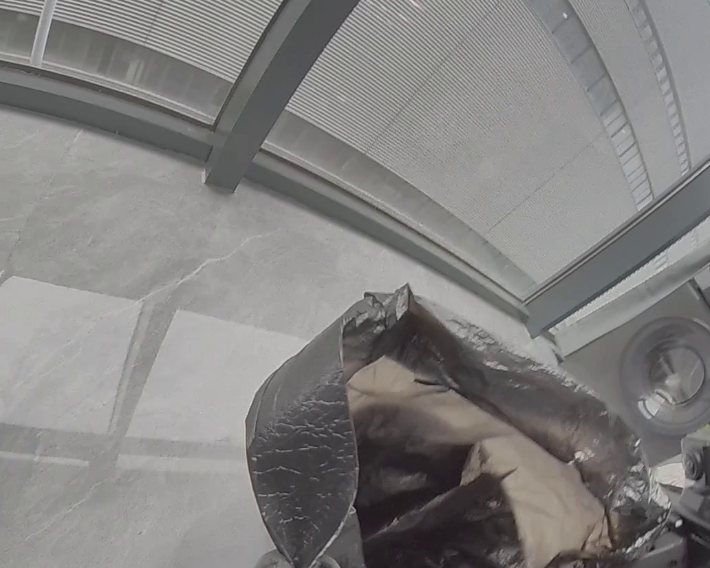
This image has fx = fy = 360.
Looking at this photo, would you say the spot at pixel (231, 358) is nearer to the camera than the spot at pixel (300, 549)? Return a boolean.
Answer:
false
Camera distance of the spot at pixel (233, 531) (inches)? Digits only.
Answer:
12.0
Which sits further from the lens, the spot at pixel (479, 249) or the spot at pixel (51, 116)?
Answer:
spot at pixel (479, 249)
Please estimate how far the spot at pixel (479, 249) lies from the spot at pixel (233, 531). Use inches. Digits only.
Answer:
47.3
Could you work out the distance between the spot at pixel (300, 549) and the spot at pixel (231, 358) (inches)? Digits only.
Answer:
16.6
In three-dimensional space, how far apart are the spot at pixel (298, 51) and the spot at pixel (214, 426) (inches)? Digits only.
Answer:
24.1
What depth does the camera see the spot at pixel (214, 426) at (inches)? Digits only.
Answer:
14.7
